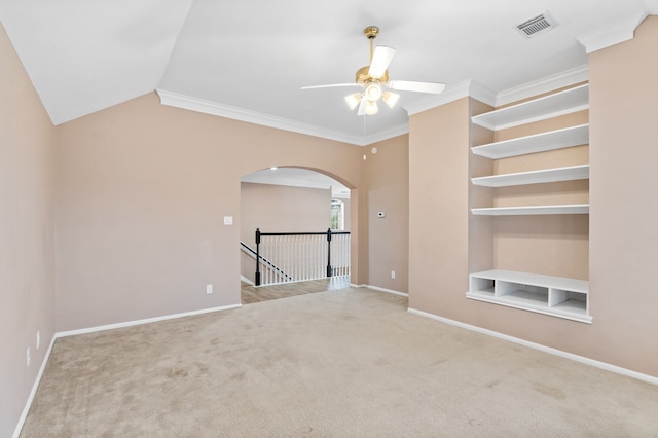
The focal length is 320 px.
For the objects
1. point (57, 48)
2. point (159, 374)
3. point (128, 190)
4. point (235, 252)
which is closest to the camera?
point (57, 48)

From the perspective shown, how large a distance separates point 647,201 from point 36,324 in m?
5.04

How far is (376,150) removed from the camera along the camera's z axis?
6.04 meters

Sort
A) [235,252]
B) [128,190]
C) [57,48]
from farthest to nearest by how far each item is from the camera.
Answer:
[235,252]
[128,190]
[57,48]

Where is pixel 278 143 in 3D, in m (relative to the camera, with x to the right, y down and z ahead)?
(-0.82, -1.21, 5.17)

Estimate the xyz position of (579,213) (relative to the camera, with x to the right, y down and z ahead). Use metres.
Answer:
(2.62, -0.06, 3.38)

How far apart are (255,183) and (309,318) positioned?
6506mm

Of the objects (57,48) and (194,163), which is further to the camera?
(194,163)

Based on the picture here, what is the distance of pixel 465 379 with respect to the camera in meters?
2.62

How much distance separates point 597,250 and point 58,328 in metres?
5.49

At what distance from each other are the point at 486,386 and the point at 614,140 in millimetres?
2372

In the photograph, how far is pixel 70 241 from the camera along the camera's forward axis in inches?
142

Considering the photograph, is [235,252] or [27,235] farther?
[235,252]

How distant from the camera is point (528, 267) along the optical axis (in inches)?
152

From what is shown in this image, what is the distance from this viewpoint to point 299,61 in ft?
10.7

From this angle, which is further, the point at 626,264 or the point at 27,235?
the point at 626,264

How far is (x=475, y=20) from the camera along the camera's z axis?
2.63 m

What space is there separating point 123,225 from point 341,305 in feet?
10.2

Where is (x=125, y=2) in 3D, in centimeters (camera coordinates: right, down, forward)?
(-128, -136, 203)

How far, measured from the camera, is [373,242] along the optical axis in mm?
6117

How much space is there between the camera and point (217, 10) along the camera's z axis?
2.47 meters

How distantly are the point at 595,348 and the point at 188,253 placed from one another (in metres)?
4.56

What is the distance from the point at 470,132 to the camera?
3.95 m
